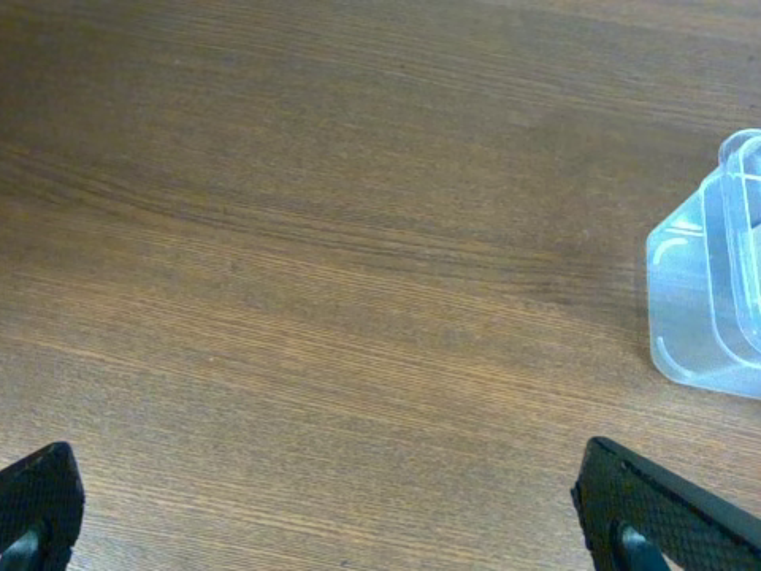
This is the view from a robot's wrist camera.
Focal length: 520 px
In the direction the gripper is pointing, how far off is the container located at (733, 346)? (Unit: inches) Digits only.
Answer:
5.9
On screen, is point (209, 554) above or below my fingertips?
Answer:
below
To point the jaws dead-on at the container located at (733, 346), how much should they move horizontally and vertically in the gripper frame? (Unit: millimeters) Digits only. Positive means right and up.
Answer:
[205, -71]
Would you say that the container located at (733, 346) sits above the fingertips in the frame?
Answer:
yes
